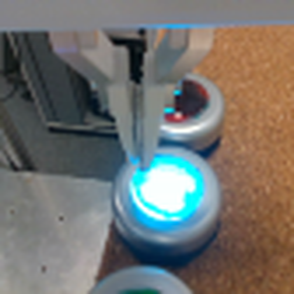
- the blue light @ [173, 190] grip opening: 41mm
